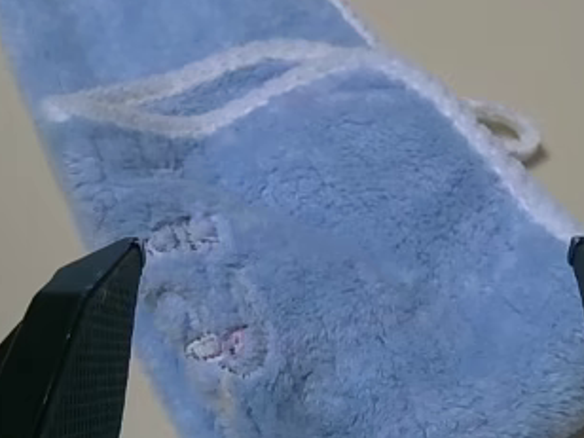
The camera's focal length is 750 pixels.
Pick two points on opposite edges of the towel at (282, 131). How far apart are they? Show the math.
True size ≈ 12.6 cm
Endpoints: (81, 226), (416, 70)
Apparent size = √((416 - 81)² + (226 - 70)²) = 370 px
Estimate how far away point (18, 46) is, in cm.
28.4
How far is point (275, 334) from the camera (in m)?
0.227
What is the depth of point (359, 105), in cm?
25.7
